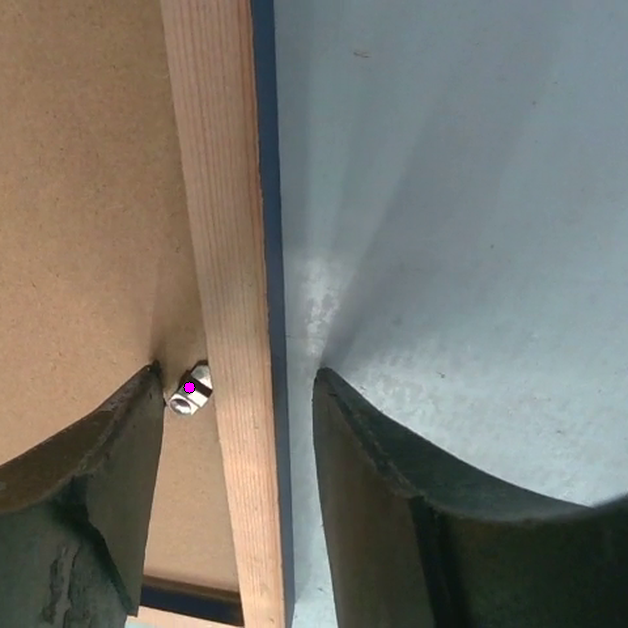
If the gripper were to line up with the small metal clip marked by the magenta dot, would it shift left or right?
Pretty sure it's left.

